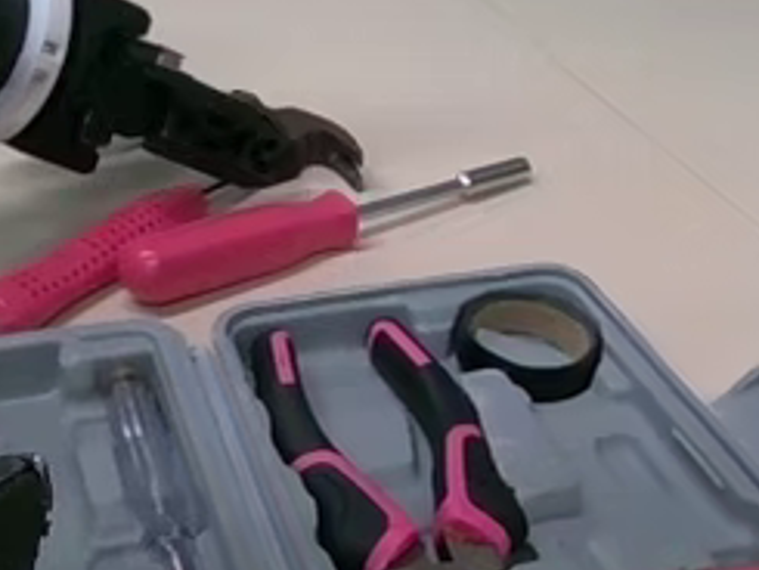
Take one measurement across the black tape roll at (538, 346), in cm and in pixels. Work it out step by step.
True size ≈ 4.4 cm
Endpoints: (460, 310), (595, 372)
Apparent size = √((595 - 460)² + (372 - 310)²) = 149 px
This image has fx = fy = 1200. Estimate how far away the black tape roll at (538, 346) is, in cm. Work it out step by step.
Depth = focal length · true size / apparent size = 1200 · 4.4 / 149 = 35.4 cm
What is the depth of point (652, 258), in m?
0.430
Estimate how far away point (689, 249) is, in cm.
43.6
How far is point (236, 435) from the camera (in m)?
0.312
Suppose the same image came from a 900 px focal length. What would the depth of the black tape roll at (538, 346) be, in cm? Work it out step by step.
Depth = focal length · true size / apparent size = 900 · 4.4 / 149 = 26.6 cm
